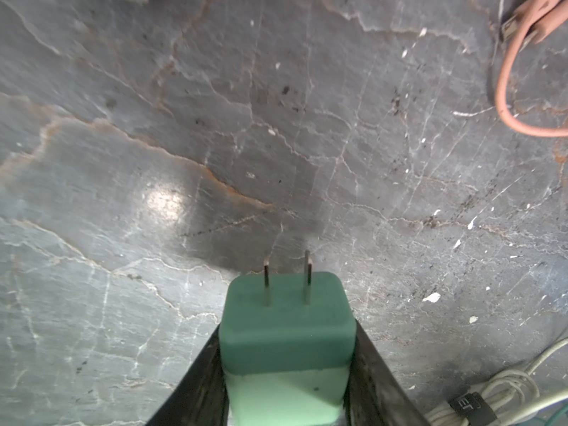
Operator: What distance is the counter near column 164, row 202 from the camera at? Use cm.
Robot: 9.8 centimeters.
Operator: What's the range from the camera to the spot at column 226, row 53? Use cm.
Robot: 8.2 centimeters.
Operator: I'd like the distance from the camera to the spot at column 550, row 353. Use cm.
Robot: 21.9 centimeters.
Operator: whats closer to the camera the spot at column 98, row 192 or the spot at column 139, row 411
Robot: The spot at column 98, row 192.
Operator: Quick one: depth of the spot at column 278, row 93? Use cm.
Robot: 9.0 centimeters.
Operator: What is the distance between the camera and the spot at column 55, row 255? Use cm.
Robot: 9.8 centimeters.
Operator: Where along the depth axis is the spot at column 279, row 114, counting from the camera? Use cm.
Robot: 9.3 centimeters.
